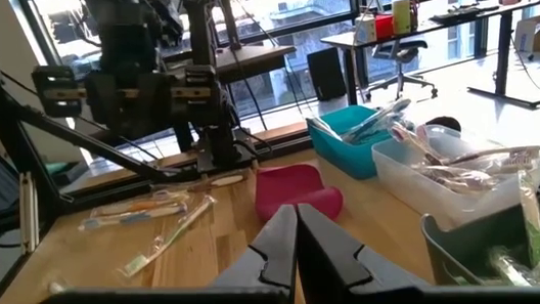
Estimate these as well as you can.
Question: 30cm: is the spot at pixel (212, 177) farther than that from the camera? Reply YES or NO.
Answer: YES.

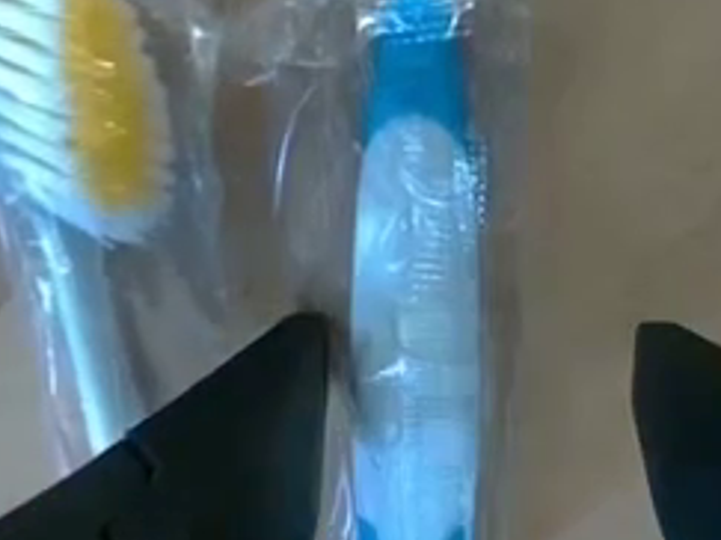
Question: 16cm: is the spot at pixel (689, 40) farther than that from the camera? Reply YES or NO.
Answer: NO.

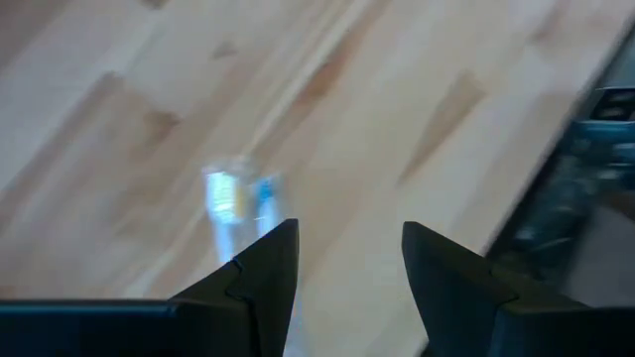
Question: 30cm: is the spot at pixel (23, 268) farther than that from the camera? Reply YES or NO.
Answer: NO.

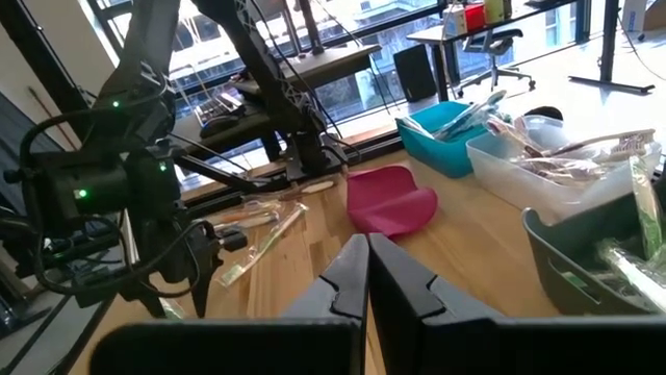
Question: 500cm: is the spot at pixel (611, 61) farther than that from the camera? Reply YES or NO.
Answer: NO.

